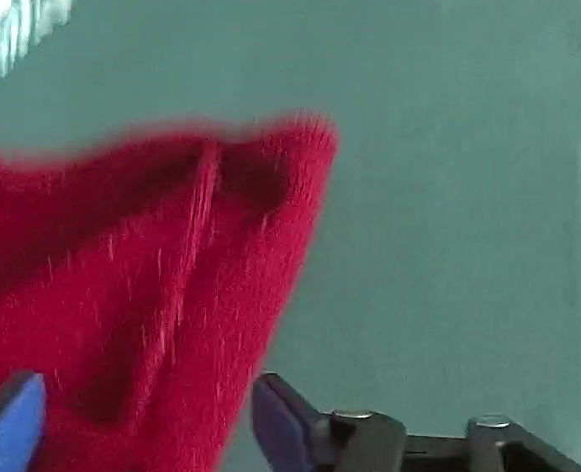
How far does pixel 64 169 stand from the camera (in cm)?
29.9

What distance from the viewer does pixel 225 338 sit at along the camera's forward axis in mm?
201

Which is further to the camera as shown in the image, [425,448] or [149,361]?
[149,361]

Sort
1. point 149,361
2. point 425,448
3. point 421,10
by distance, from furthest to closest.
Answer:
1. point 421,10
2. point 149,361
3. point 425,448

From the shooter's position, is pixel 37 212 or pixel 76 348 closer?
pixel 76 348

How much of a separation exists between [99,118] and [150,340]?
0.660 feet

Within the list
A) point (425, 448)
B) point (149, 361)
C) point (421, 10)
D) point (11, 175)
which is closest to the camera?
point (425, 448)

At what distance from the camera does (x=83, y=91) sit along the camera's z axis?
0.382 meters

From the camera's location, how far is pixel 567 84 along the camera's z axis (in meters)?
0.306

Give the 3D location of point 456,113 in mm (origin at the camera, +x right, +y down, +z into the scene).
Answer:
(84, -60, 302)

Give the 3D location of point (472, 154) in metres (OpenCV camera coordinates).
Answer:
(0.085, -0.037, 0.280)

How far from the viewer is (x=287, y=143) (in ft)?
0.846

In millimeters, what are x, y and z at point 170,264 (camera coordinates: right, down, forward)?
(-42, 10, 216)

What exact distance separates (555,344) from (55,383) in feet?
0.564

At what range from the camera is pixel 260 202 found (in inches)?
9.39

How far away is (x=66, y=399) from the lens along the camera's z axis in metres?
0.189

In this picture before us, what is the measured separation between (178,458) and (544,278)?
0.484 ft

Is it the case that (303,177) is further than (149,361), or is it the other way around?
(303,177)

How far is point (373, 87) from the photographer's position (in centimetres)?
33.0

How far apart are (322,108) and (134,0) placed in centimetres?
23.8

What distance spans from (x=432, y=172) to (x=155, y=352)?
0.489 ft

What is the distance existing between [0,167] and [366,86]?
0.666 ft

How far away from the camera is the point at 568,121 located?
28.6 centimetres
